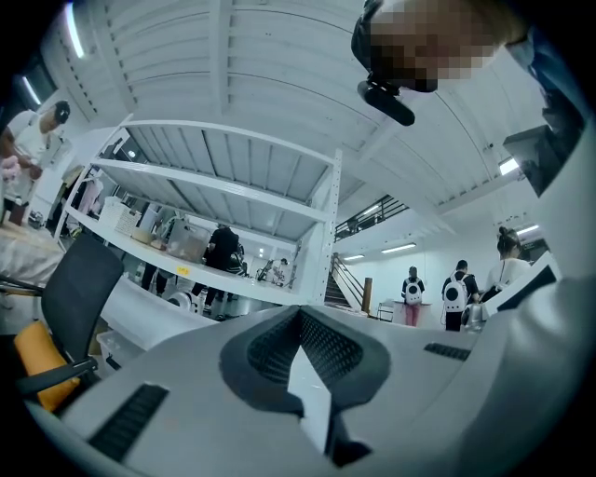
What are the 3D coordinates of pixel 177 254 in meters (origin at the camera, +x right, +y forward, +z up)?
(-0.736, 0.704, -0.100)

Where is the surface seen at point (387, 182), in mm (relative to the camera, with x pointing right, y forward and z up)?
(1301, 1748, 815)

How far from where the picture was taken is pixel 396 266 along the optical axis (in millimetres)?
3691

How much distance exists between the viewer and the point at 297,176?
40.53 inches

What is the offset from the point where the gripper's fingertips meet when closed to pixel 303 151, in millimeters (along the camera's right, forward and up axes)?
(25, 665, 585)

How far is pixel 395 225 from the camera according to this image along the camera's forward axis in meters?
3.150

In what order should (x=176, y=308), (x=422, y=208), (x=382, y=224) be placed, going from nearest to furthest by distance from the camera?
(x=176, y=308), (x=422, y=208), (x=382, y=224)

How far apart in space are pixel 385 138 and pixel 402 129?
1.018 ft

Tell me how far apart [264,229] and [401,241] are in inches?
165.39

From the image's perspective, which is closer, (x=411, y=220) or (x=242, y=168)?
(x=242, y=168)

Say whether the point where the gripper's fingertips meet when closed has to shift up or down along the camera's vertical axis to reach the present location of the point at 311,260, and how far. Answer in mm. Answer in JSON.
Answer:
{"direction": "down", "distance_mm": 73}

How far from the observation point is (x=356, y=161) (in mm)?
1614

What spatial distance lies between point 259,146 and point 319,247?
2.462 ft

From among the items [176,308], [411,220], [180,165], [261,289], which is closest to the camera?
[261,289]

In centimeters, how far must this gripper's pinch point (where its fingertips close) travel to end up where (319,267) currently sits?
52.2

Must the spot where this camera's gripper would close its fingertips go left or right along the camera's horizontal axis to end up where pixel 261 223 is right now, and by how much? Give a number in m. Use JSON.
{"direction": "left", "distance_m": 0.270}

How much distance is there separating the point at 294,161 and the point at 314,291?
0.821 m

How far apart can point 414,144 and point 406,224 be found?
86.23 inches

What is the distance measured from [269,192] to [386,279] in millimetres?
4300

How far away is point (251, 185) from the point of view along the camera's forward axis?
49.29 inches

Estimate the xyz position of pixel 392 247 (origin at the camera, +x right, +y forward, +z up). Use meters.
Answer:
(2.913, 3.843, -0.273)

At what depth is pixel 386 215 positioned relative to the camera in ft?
11.904

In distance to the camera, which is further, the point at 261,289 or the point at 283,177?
the point at 283,177

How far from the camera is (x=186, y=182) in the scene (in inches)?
21.96

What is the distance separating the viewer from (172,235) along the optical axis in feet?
2.342

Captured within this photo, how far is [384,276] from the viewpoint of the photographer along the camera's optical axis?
13.027ft

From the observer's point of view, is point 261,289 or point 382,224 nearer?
point 261,289
